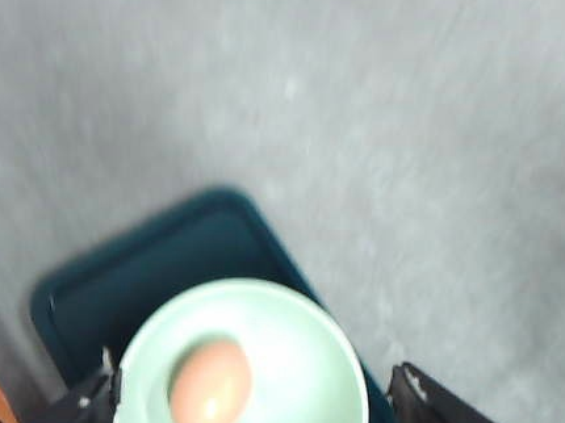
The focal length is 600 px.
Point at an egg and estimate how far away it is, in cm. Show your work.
Pixel: (212, 385)
Opposite edges: (184, 364), (237, 417)
Apparent size = sqrt((237 - 184)^2 + (417 - 364)^2) = 75 px
True size: about 4.4 cm
Depth = focal length * true size / apparent size = 600 * 4.4 / 75 = 35.2 cm
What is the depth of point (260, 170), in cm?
44.1
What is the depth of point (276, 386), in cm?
37.4
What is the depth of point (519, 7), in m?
0.522
